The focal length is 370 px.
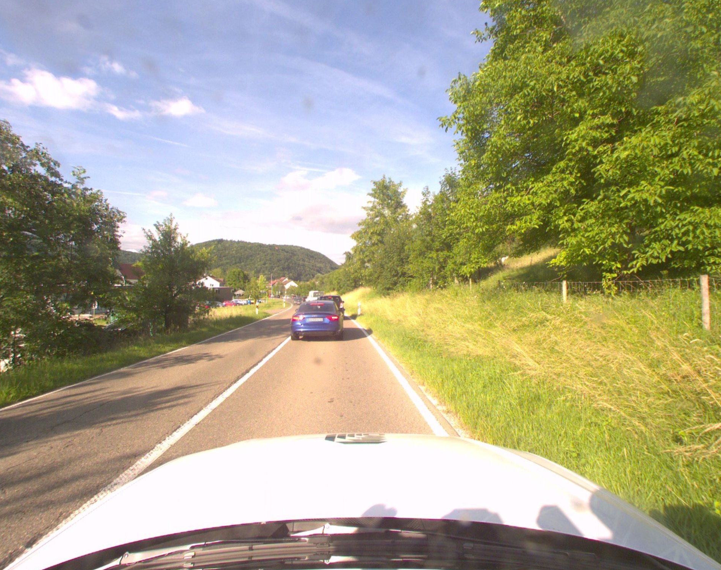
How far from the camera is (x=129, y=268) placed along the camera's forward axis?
49.7 feet

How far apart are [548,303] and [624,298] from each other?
199 centimetres

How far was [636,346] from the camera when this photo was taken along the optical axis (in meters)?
5.04

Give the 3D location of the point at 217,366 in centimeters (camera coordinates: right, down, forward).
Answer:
(-321, 180, 810)

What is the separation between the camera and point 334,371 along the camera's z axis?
294 inches

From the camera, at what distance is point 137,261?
1816cm

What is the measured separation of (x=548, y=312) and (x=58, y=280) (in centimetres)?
1228

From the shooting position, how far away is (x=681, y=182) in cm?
786

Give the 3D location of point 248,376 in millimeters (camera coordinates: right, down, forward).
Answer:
(-2170, 1753, 7015)

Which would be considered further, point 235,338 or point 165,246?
point 165,246

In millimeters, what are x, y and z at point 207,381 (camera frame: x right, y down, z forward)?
(-2775, 1735, 6556)

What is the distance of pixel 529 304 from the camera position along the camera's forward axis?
10353mm

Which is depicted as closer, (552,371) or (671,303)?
(552,371)

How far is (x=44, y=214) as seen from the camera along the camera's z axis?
9901mm

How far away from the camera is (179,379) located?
6.74 metres

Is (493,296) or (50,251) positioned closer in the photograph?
(50,251)

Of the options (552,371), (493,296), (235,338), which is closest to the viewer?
(552,371)

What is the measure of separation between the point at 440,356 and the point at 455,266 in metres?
14.3

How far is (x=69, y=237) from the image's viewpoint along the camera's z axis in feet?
31.9

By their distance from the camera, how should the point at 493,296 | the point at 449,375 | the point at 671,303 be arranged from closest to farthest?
the point at 449,375 → the point at 671,303 → the point at 493,296

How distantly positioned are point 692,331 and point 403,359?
5107 millimetres

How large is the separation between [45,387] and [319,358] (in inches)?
207

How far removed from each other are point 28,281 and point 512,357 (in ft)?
37.0
